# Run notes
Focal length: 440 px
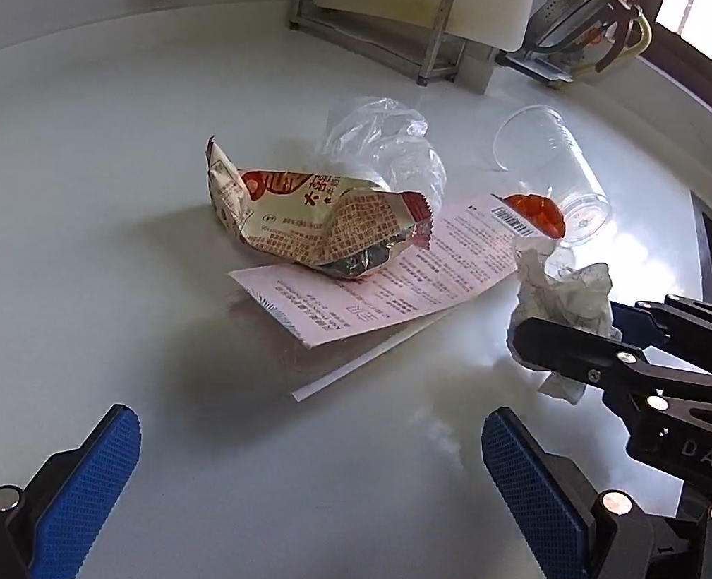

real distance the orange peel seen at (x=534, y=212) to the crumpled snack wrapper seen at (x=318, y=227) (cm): 15
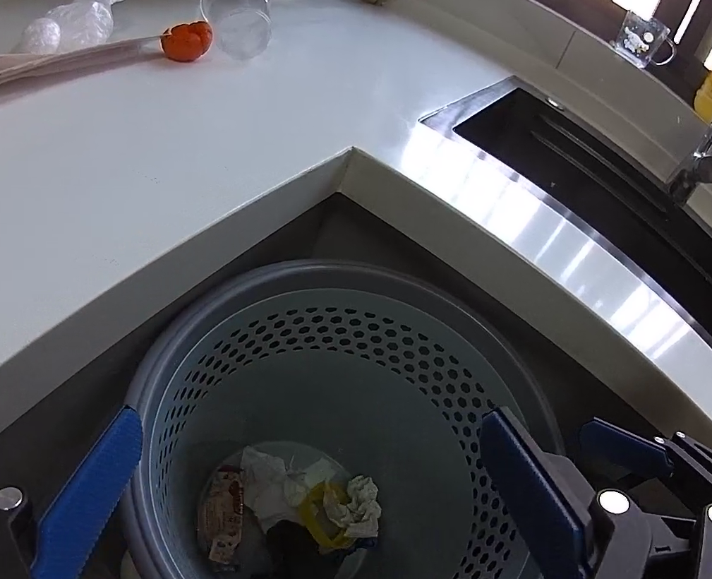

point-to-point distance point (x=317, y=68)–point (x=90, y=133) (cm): 22
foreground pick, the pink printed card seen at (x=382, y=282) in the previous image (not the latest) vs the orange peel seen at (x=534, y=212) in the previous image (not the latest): pink printed card
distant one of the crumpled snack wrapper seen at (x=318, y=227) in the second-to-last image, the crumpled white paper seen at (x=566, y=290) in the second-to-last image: crumpled snack wrapper
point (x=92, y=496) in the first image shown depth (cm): 8
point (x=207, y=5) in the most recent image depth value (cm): 32
